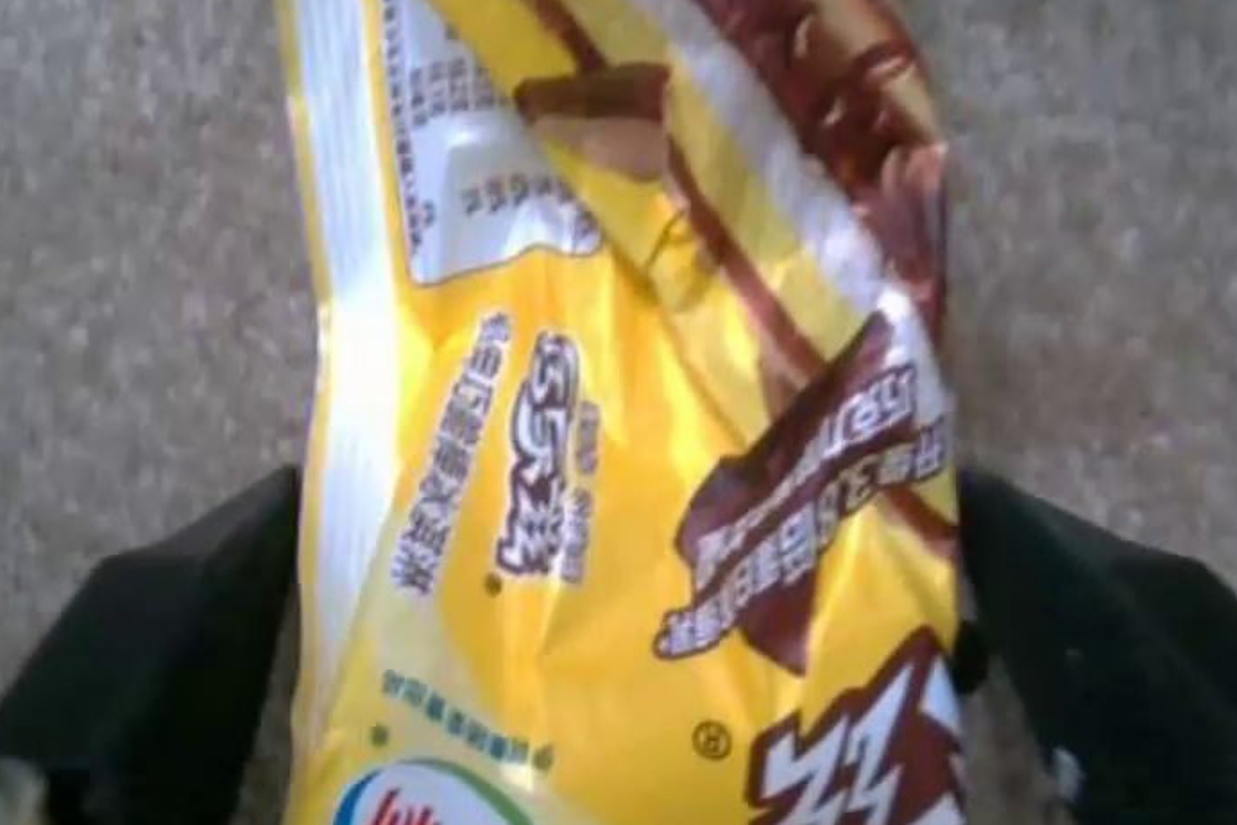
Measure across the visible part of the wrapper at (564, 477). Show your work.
Physical size ≈ 8.0 cm
Opposite edges: (307, 477), (953, 477)
Apparent size = 953 - 307 = 646 px
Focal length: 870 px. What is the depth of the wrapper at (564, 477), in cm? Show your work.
Distance from the camera = focal length * physical size / apparent size = 870 * 8.0 / 646 = 10.8 cm
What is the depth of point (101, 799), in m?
0.075
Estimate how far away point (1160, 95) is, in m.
0.133
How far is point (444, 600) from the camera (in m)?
0.104
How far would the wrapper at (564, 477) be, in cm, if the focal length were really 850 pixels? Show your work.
Distance from the camera = focal length * physical size / apparent size = 850 * 8.0 / 646 = 10.5 cm
